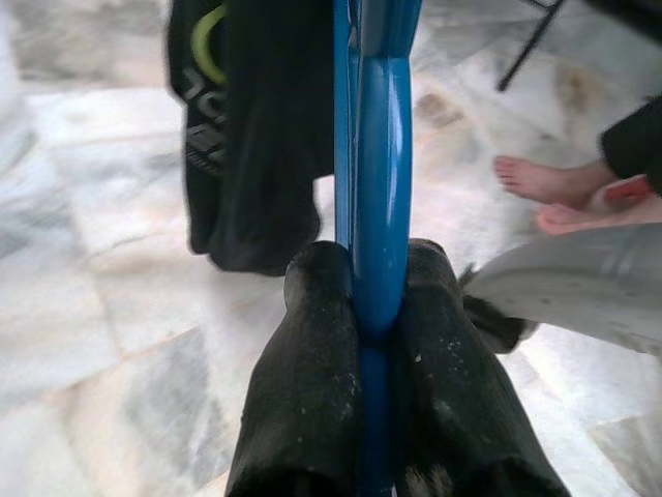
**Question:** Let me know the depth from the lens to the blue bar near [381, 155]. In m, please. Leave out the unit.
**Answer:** 0.066

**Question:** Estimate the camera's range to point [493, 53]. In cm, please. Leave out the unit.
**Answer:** 106.9

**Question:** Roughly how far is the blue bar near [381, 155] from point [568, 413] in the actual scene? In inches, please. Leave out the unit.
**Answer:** 39.2

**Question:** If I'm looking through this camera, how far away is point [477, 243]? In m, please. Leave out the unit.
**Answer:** 0.913

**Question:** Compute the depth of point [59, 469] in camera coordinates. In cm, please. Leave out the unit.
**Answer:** 64.4

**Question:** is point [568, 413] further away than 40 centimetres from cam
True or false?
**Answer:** True

